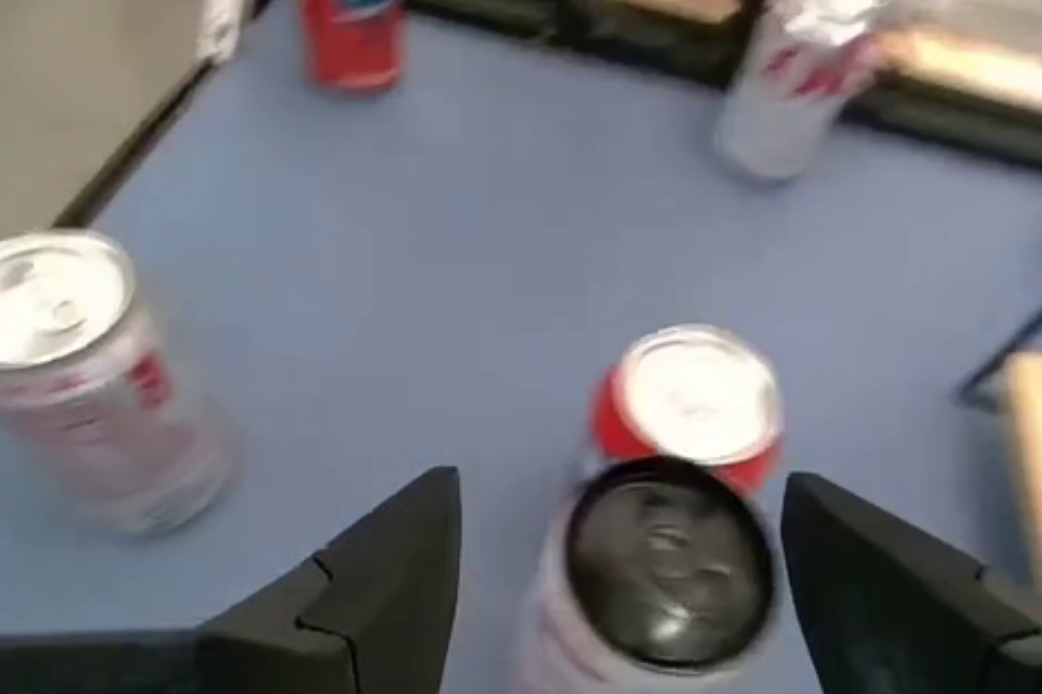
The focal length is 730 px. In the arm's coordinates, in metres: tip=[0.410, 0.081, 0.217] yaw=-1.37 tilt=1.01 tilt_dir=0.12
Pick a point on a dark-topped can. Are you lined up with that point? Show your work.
Dark-topped can: pixel (668, 570)
Spot straight below the gripper: (569, 649)
Gap right in the picture ≈ 0.023 m
Gap up in the picture ≈ 0.018 m
Picture right, in the arm's axes = (cos(yaw), sin(yaw)) = (cos(-1.37), sin(-1.37)) = (0.199, -0.980)
Picture up, in the arm's axes = (-sin(yaw), cos(yaw)) = (0.980, 0.199)
Move = gap right * picture right + gap up * picture up = 0.023 * (0.199, -0.980) + 0.018 * (0.980, 0.199) = (0.022, -0.019) m
Target = tip + move = (0.410, 0.081) + (0.022, -0.019) = (0.432, 0.062) m
Distance to move = sqrt(0.022^2 + (-0.019)^2) = 0.029 m
Lined up (within 0.02 m)? 0.029 >= 0.02, so no
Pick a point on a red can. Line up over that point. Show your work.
Red can: pixel (697, 402)
Spot straight below the gripper: (569, 649)
Gap right in the picture ≈ 0.047 m
Gap up in the picture ≈ 0.089 m
Picture right, in the arm's axes = (cos(yaw), sin(yaw)) = (cos(-1.37), sin(-1.37)) = (0.199, -0.980)
Picture up, in the arm's axes = (-sin(yaw), cos(yaw)) = (0.980, 0.199)
Move = gap right * picture right + gap up * picture up = 0.047 * (0.199, -0.980) + 0.089 * (0.980, 0.199) = (0.097, -0.028) m
Target = tip + move = (0.410, 0.081) + (0.097, -0.028) = (0.507, 0.053) m
Distance to move = sqrt(0.097^2 + (-0.028)^2) = 0.101 m
Lined up to begin with (within 0.02 m)? 0.101 >= 0.02, so no
